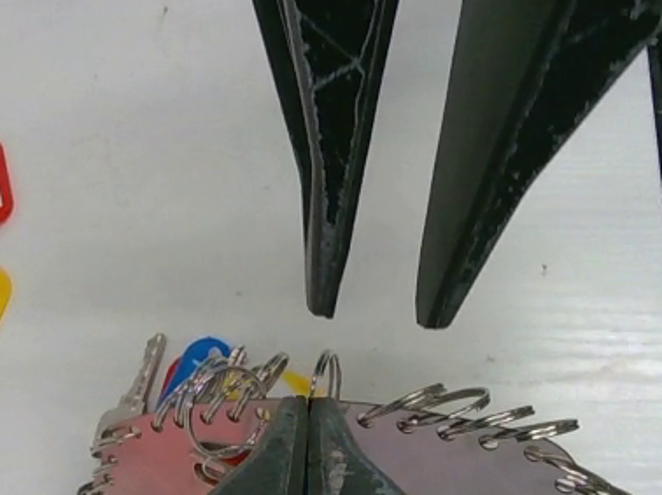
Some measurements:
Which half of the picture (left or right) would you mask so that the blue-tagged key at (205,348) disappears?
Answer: Left
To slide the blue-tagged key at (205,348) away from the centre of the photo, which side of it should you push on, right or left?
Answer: Right
